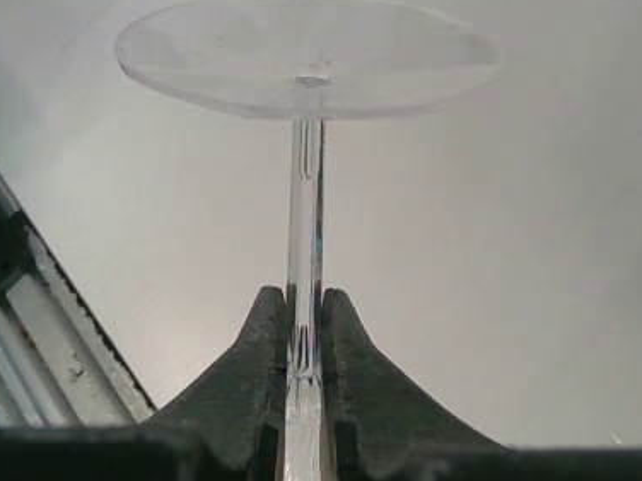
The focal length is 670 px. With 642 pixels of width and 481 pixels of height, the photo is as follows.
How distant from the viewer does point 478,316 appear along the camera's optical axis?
1.159 feet

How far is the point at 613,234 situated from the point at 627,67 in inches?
3.73

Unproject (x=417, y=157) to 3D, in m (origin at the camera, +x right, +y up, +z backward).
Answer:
(0.056, 0.048, -0.384)

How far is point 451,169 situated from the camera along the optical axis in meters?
0.377

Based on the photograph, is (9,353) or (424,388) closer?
(424,388)

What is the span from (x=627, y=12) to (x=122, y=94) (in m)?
0.323

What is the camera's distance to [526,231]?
1.170 ft

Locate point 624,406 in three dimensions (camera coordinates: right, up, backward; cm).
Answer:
(14.6, -8.0, -32.3)

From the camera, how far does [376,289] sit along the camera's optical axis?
0.373 m

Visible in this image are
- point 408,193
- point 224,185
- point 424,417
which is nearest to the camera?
point 424,417

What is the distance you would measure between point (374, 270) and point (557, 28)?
0.174 meters

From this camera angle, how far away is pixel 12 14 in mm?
508

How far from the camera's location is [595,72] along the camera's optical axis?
14.42 inches

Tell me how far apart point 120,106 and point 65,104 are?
0.047 metres

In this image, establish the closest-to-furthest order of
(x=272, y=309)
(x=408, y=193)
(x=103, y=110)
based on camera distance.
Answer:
(x=272, y=309), (x=408, y=193), (x=103, y=110)

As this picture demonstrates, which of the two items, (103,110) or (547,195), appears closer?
(547,195)

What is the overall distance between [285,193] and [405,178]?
73 mm

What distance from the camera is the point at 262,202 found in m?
0.407

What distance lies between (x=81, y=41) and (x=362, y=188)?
24.8 cm

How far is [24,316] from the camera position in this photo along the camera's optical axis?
43.6 cm

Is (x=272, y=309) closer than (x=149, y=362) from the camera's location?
Yes

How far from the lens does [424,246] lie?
1.217ft

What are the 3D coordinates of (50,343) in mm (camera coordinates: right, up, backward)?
(-173, -66, -425)
